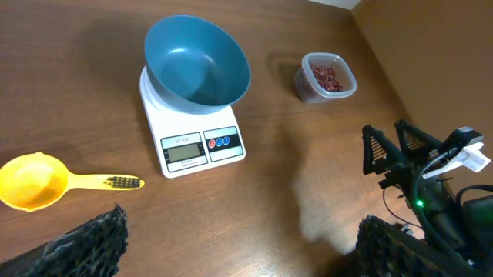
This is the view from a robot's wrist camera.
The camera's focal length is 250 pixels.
the white scale at x=197, y=138 lateral side:
left
TCP to the yellow scoop at x=36, y=178 along tool axis:
18.2 centimetres
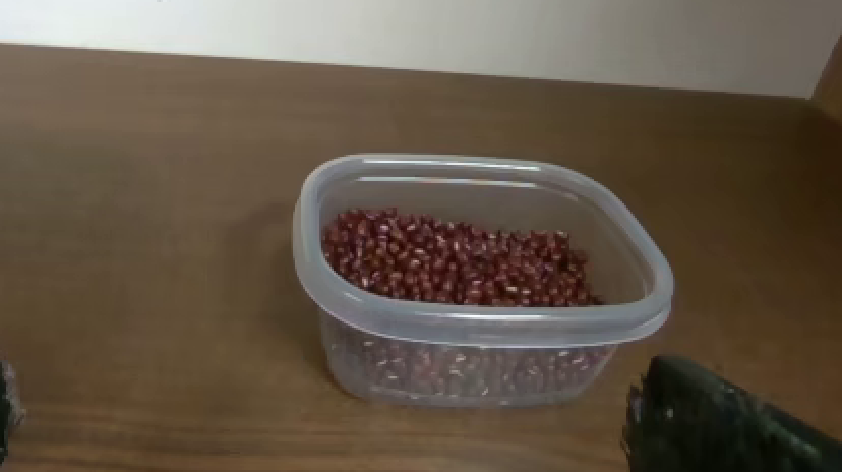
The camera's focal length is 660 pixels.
the bowl at x=440, y=355 lateral side:
right
TCP to the bowl at x=440, y=355 along tool axis:
13.6 centimetres
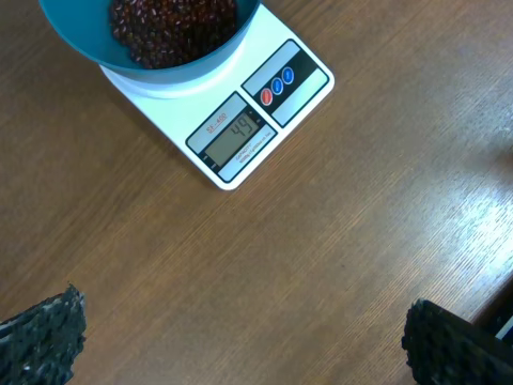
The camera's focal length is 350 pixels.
the scale at x=227, y=113 lateral side:
left
TCP to the blue button at x=289, y=75 along tool axis:
27.0 centimetres
